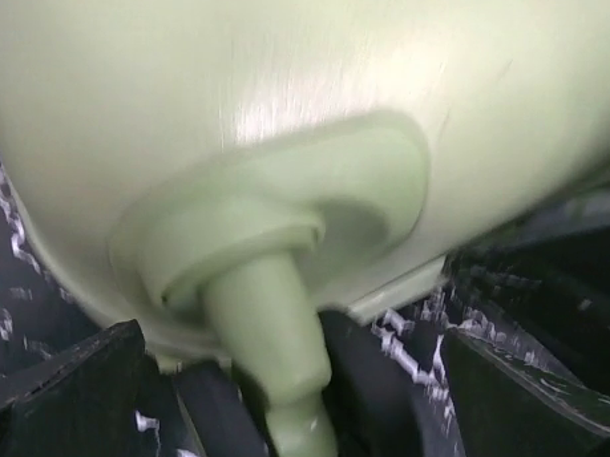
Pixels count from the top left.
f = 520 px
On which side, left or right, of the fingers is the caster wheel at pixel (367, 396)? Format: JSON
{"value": "right"}
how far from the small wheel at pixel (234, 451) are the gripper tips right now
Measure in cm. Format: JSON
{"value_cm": 4.1}
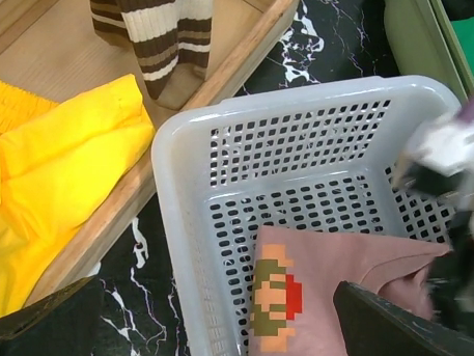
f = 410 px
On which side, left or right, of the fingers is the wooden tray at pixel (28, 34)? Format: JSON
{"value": "left"}
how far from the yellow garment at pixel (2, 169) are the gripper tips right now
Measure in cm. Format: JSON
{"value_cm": 24.5}
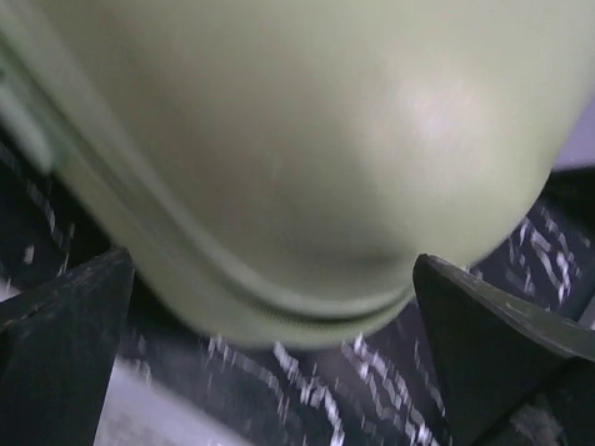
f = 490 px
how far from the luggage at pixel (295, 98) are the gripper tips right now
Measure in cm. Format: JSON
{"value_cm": 5.1}
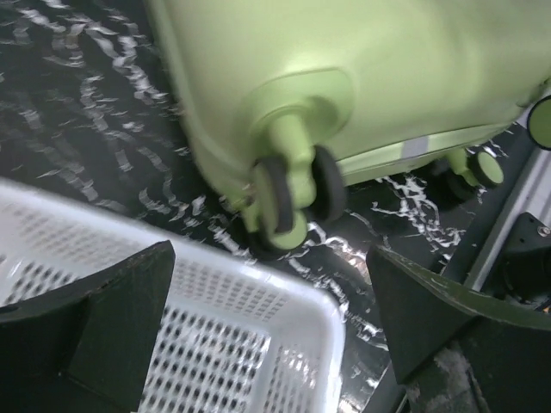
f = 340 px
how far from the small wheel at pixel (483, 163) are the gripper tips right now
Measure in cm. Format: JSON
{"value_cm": 39.9}
